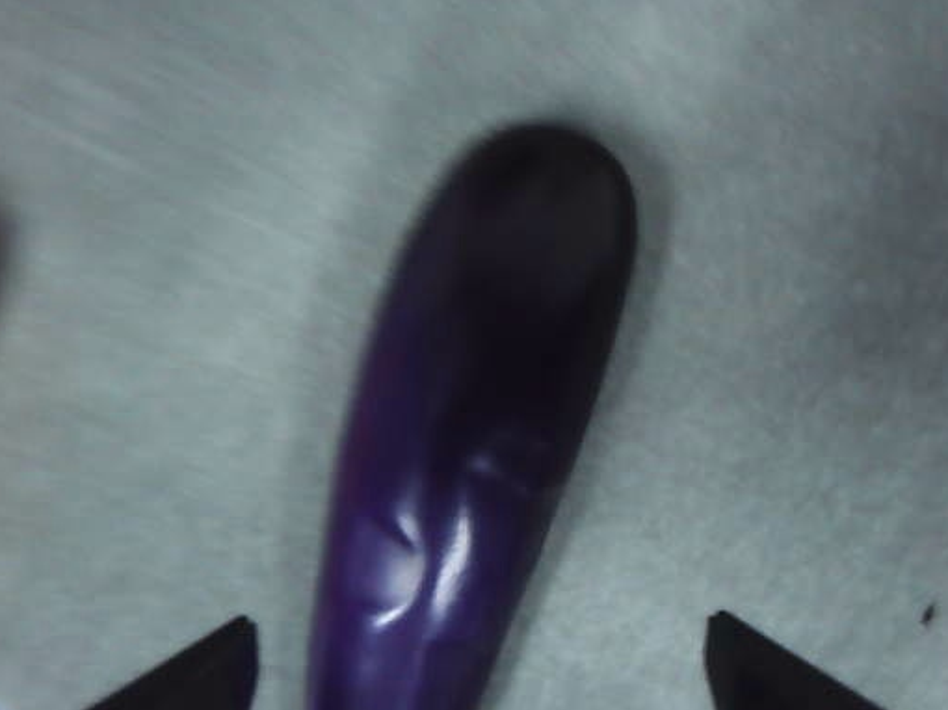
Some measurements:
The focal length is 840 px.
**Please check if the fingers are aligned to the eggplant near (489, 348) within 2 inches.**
yes

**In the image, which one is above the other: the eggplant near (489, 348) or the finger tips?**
the eggplant near (489, 348)

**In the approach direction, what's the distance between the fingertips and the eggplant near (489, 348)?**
2.2 inches

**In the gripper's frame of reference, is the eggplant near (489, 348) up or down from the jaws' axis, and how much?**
up 1.2 inches

